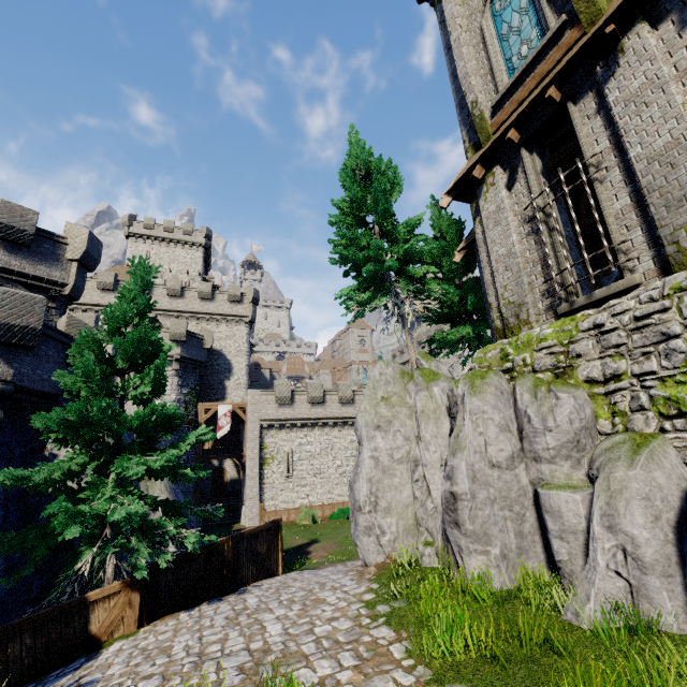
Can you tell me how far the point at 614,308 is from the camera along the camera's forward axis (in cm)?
695

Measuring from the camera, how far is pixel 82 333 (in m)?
10.2

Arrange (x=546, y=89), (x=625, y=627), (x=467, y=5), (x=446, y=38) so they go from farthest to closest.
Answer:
(x=446, y=38) > (x=467, y=5) > (x=546, y=89) > (x=625, y=627)

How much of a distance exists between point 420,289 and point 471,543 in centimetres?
1144

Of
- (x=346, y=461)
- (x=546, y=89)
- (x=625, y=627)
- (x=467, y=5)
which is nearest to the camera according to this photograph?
(x=625, y=627)

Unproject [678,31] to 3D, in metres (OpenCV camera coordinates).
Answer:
(6.33, -5.89, 6.48)

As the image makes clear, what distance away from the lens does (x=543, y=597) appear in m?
5.18

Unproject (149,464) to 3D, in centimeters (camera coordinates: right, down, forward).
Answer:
(-514, 321, 912)

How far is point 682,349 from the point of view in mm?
5664

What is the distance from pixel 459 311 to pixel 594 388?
11.7 meters

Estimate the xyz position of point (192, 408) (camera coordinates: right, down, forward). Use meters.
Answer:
(-13.91, 5.99, 31.67)

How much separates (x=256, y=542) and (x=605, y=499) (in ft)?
36.0

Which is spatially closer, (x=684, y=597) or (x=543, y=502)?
(x=684, y=597)

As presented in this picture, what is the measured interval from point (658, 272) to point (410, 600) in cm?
759

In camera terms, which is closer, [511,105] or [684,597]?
[684,597]

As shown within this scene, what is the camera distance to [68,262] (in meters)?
17.5

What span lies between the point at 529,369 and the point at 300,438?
82.9 feet

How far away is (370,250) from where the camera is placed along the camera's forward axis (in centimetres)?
1602

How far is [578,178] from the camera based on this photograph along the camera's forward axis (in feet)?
52.5

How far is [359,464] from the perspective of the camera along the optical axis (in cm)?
1016

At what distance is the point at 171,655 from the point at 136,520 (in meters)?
2.68

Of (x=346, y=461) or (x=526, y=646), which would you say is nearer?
(x=526, y=646)

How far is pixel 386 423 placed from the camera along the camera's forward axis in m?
11.0
